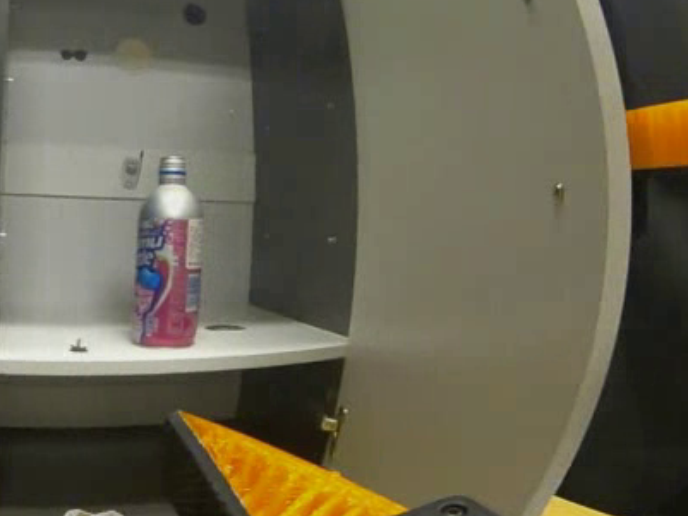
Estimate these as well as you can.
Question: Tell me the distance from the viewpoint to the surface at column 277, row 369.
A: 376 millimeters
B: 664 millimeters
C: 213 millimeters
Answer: B

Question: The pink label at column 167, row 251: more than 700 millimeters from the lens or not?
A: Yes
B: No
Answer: B

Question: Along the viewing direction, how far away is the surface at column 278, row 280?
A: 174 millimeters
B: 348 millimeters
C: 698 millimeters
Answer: C

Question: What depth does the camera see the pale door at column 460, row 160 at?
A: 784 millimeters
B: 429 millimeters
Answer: B

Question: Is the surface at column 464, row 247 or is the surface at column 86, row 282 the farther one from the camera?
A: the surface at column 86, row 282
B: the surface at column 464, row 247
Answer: A

